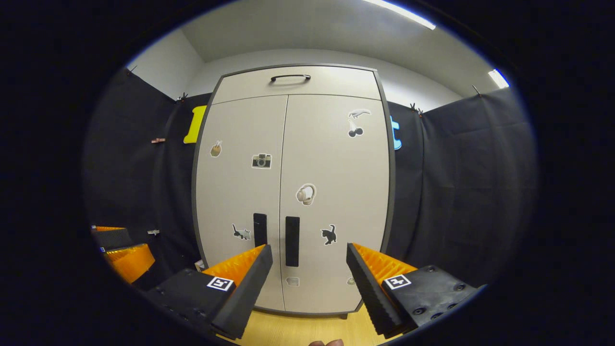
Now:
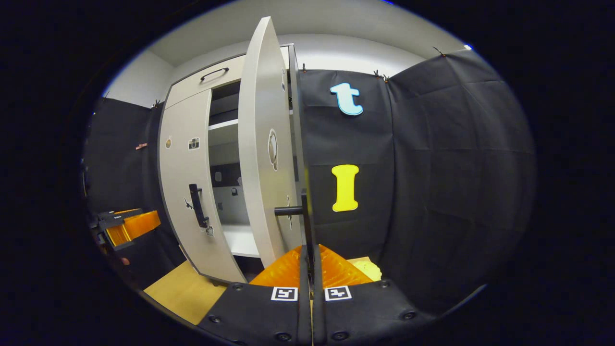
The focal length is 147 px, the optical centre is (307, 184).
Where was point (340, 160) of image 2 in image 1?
hidden
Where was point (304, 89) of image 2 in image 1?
hidden
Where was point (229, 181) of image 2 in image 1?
hidden
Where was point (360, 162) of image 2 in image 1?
hidden
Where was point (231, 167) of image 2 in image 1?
hidden
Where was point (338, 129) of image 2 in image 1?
hidden
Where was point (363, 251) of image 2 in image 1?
hidden
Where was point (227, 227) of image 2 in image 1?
hidden
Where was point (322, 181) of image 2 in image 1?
hidden
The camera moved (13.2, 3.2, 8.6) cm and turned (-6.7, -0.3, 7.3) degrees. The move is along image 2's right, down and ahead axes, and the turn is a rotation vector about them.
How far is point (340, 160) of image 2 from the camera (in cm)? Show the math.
Same point in image 1: hidden, so can't triangulate
Depth ≈ 64.8 cm
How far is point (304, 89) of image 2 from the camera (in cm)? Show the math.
Same point in image 1: hidden, so can't triangulate
Depth ≈ 56.6 cm
